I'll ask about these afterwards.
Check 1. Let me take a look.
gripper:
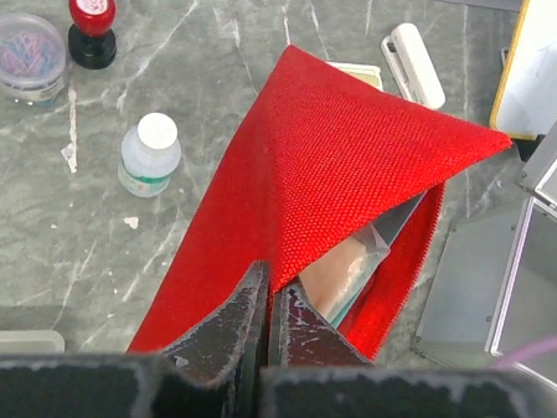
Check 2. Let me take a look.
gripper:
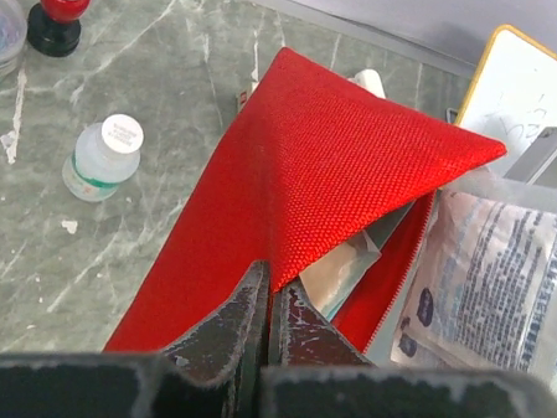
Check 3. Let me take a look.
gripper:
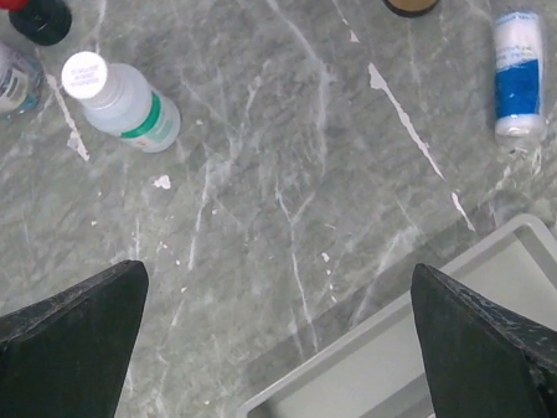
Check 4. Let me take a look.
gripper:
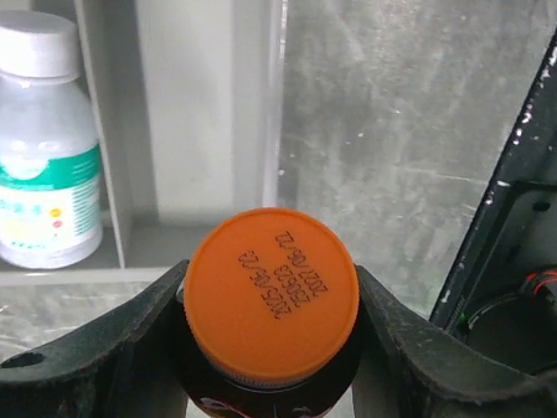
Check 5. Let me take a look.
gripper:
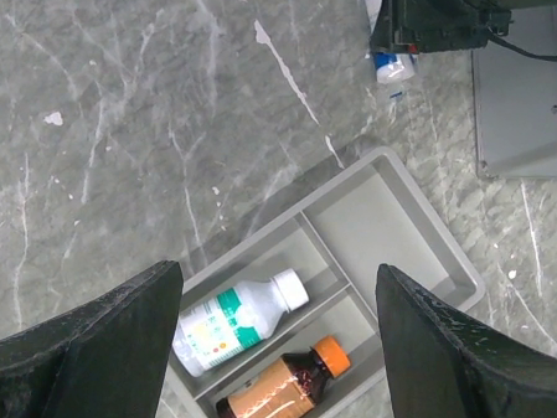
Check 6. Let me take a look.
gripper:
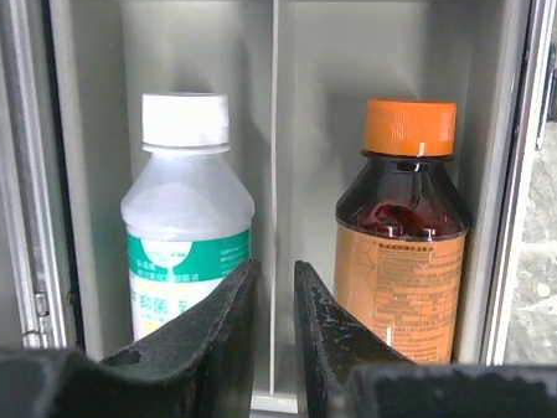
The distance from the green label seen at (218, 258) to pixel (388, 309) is 5.7 centimetres.
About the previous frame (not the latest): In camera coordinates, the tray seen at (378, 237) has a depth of 40.2 centimetres.
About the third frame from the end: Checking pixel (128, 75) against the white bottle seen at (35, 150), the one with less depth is the white bottle seen at (35, 150).
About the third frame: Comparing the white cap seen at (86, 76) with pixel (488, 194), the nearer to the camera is the white cap seen at (86, 76).
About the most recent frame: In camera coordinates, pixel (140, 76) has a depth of 18.7 centimetres.
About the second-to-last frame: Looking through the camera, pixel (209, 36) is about 40.2 centimetres away.
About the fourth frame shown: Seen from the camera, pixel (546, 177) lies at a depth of 26.8 centimetres.
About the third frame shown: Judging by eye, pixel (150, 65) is 38.5 centimetres from the camera.
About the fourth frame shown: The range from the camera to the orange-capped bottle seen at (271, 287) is 10.5 centimetres.
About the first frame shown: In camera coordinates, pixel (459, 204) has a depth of 56.8 centimetres.
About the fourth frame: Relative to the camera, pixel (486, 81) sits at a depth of 23.5 centimetres.
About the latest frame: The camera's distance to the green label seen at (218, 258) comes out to 16.1 centimetres.
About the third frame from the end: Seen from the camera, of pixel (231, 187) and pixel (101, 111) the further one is pixel (231, 187).
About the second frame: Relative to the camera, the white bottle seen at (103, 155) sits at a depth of 34.2 centimetres.
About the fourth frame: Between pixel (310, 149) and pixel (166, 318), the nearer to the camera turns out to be pixel (166, 318).
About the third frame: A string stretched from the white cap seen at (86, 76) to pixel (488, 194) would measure 27.3 centimetres.
